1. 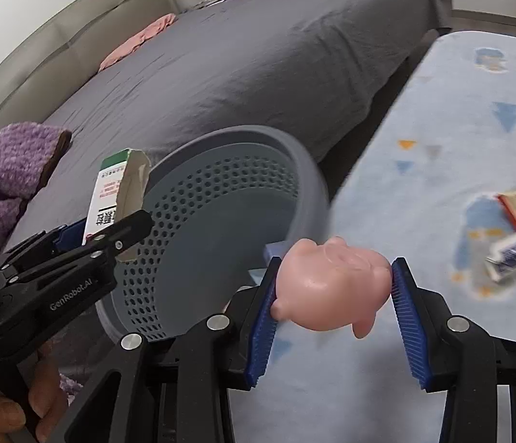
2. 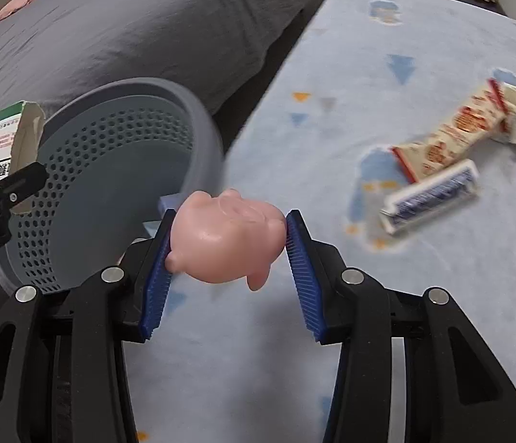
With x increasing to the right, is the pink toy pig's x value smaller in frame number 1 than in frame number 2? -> no
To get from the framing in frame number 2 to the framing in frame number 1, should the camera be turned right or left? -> left
